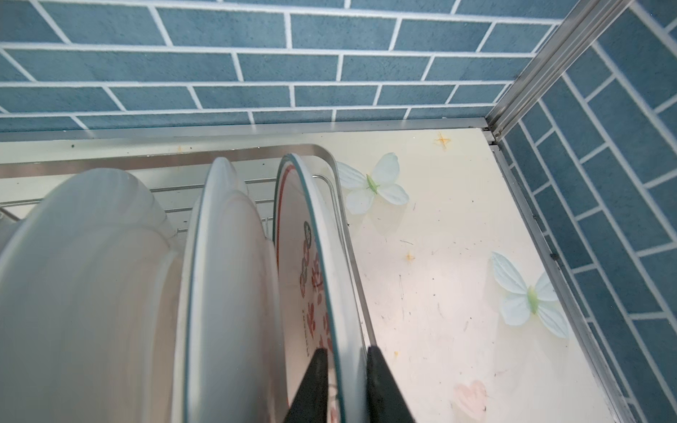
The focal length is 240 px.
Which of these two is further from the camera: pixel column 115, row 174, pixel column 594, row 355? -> It would be pixel column 594, row 355.
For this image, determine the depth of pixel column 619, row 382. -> The depth is 11.8 inches.
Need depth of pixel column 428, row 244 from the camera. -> I'd estimate 12.2 inches.
